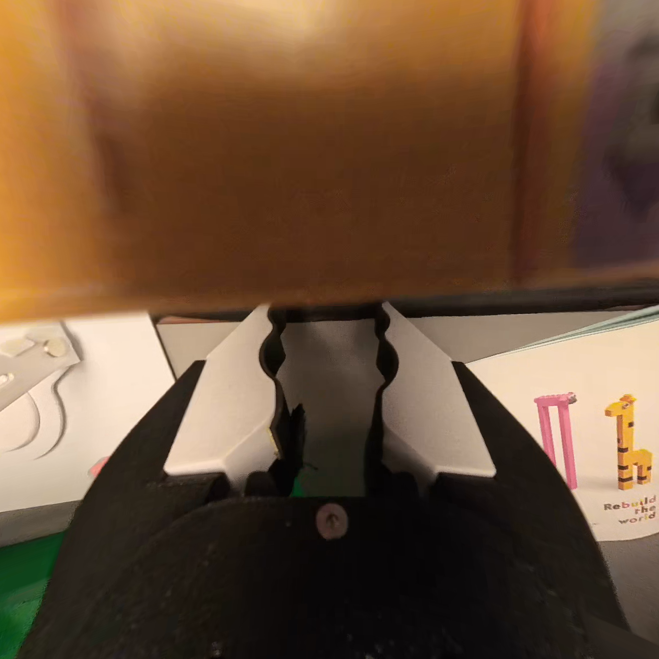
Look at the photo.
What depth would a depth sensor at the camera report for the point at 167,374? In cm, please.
17.0
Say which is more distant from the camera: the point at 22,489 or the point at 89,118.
point at 22,489
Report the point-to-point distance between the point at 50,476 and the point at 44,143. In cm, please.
25.8
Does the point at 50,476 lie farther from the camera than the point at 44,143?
yes
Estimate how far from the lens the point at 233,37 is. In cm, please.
2.7
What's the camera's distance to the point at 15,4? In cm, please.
2.6
